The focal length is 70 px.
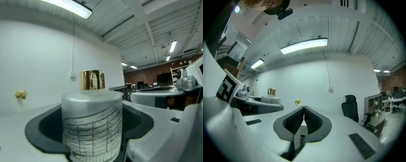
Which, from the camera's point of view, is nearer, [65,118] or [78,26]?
[65,118]

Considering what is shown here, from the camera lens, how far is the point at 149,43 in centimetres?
243.6

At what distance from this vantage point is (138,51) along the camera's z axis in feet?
10.279

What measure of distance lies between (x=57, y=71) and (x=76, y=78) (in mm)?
353

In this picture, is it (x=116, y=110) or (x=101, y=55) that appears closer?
(x=116, y=110)

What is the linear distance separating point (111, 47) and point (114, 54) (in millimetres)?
269

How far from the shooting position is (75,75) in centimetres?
116.5

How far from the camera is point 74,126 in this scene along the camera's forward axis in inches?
3.03

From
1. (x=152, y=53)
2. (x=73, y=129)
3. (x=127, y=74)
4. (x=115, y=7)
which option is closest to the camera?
(x=73, y=129)

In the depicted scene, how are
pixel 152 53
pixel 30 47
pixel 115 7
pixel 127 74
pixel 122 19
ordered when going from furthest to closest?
pixel 127 74, pixel 152 53, pixel 122 19, pixel 115 7, pixel 30 47

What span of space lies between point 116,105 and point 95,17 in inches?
72.82

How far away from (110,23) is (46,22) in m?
1.512

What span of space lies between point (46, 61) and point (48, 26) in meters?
0.739

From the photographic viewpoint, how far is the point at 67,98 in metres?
0.082

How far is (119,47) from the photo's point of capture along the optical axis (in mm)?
2670

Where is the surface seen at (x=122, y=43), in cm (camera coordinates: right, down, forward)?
(84.0, -143.4, 238.5)

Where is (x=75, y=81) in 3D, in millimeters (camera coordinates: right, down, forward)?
(-461, 8, 1162)

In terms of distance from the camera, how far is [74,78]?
1.162 metres

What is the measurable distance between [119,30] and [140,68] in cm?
404.7

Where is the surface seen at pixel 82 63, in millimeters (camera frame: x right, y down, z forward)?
(-373, -359, 1324)

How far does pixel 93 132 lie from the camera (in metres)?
0.076

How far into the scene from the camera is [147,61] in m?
4.447

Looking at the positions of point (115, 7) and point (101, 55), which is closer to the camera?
point (115, 7)
